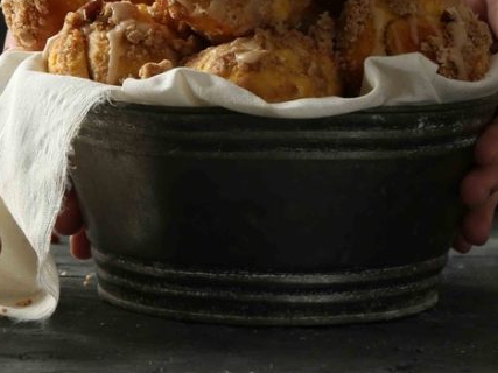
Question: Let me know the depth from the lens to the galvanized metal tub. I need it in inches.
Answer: 39.1 inches.

